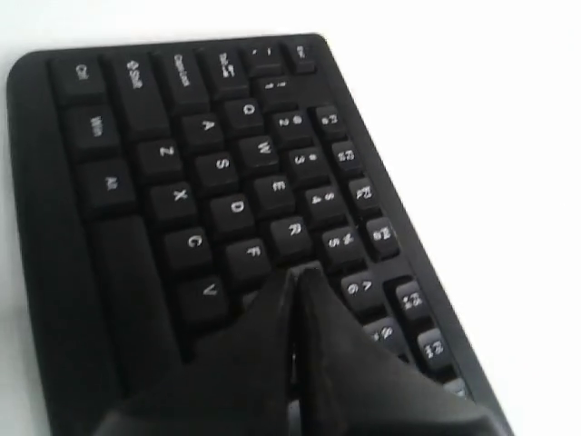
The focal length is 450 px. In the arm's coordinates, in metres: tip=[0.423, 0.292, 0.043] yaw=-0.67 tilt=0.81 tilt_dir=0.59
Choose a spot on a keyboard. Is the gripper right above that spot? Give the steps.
Keyboard: at (184, 170)
Where the gripper would land: (259, 339)
Offset right in the picture: about -0.031 m
Offset up in the picture: about 0.061 m
Picture right, in the arm's axes = (cos(yaw), sin(yaw)) = (cos(-0.67), sin(-0.67)) = (0.784, -0.621)
Picture up, in the arm's axes = (-sin(yaw), cos(yaw)) = (0.621, 0.784)
Move = offset right * picture right + offset up * picture up = -0.031 * (0.784, -0.621) + 0.061 * (0.621, 0.784) = (0.014, 0.067) m
Goal = tip + move = (0.423, 0.292) + (0.014, 0.067) = (0.437, 0.359) m
Length of the move = sqrt(0.014^2 + 0.067^2) = 0.068 m
Lined up (within 0.02 m)? 0.068 >= 0.02, so no
